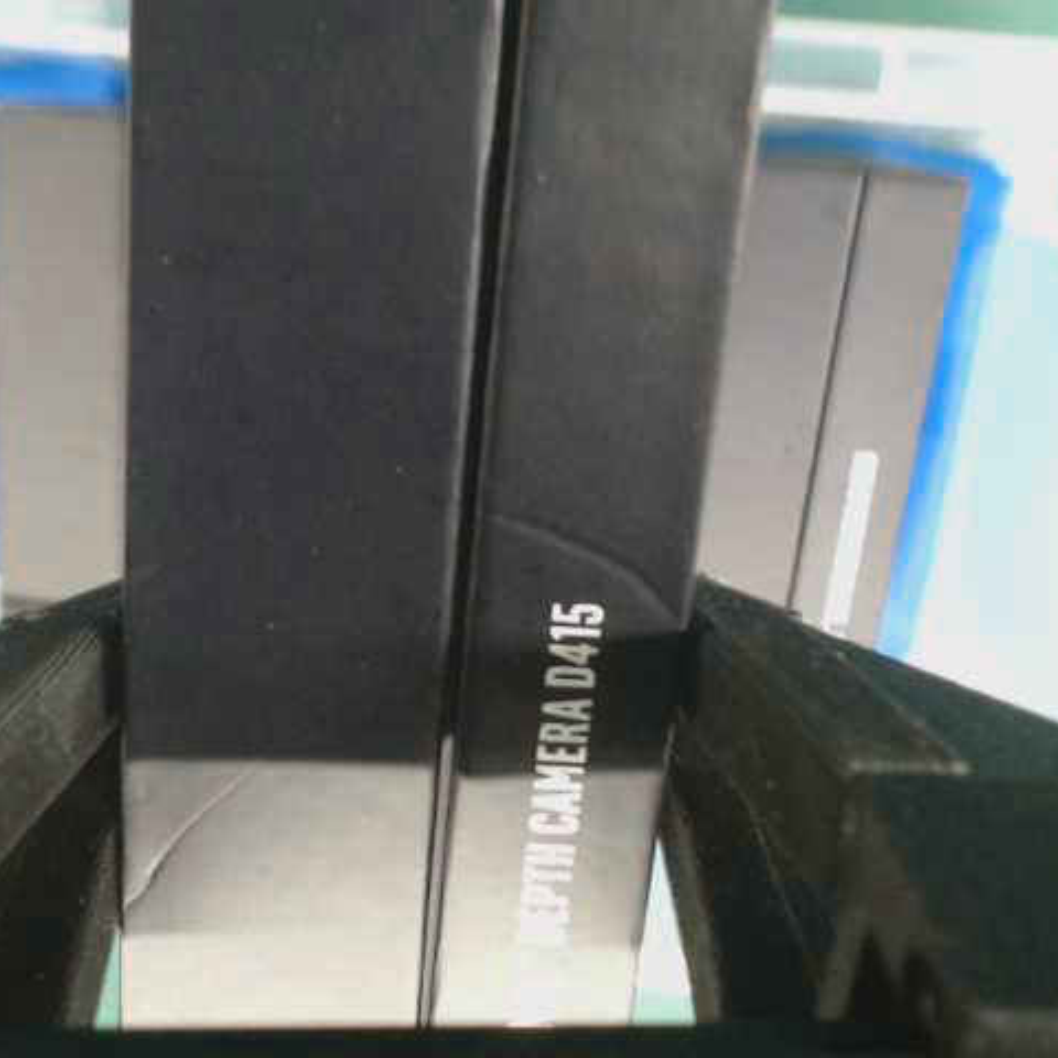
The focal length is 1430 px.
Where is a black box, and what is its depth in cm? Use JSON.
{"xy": [314, 133], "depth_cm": 10.6}
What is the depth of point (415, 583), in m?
0.118
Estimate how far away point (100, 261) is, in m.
0.307
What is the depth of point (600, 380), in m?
0.112
